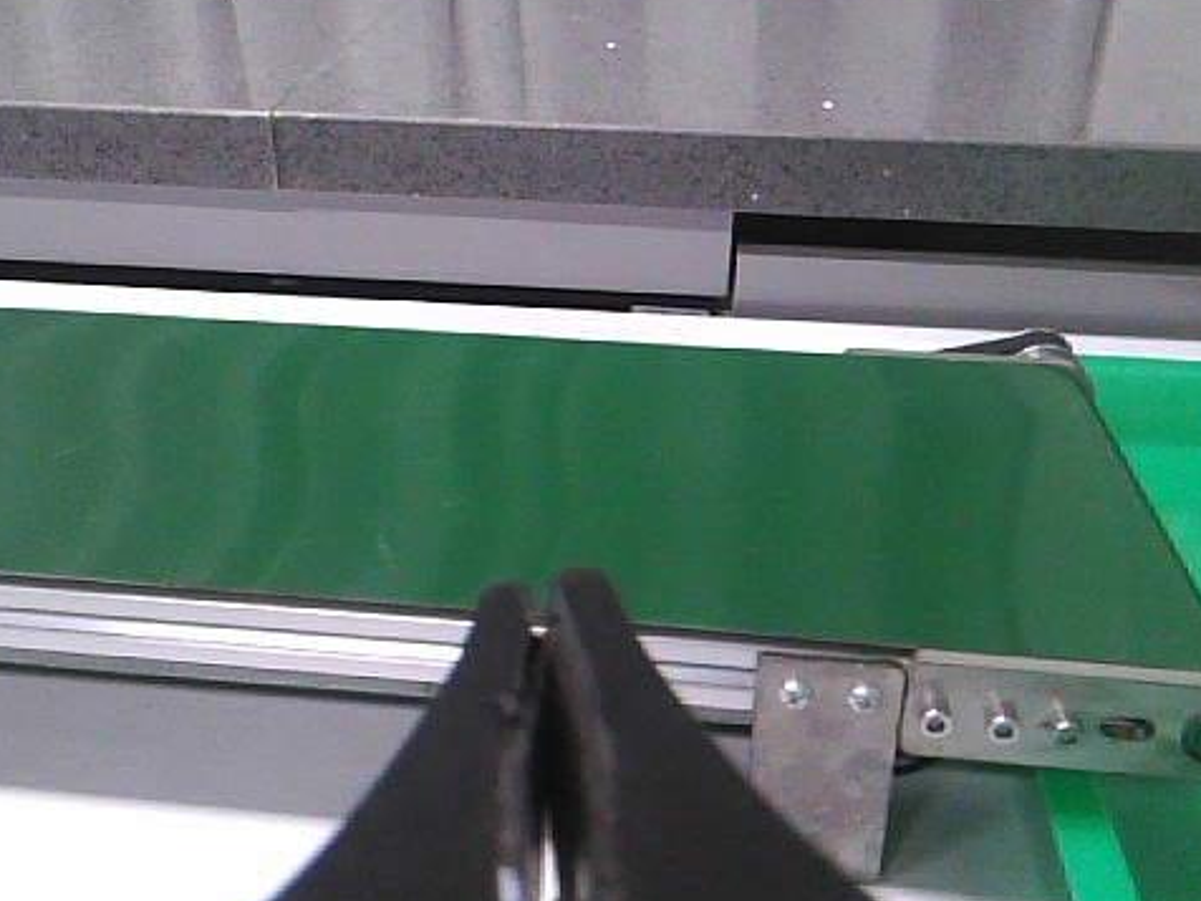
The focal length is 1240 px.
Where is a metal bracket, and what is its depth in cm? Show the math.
Location: (828, 712)
Edge pixels: (753, 756), (890, 773)
Apparent size = √((890 − 753)² + (773 − 756)²) = 138 px
True size ≈ 3.3 cm
Distance from the camera = focal length × true size ÷ apparent size = 1240 × 3.3 ÷ 138 = 29.7 cm
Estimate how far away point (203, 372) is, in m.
0.413
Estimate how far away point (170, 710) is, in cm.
37.5
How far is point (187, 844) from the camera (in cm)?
33.1
